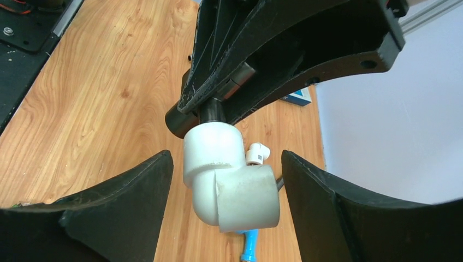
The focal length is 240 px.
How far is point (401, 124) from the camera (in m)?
0.610
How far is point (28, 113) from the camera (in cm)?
30.7
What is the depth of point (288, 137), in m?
0.647
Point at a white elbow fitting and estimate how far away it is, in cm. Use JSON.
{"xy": [233, 186], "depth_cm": 11.1}
